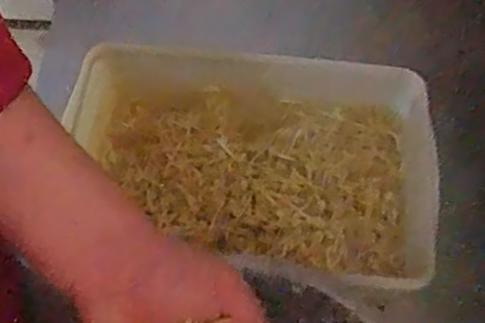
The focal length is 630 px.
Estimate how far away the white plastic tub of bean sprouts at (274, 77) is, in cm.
60.3
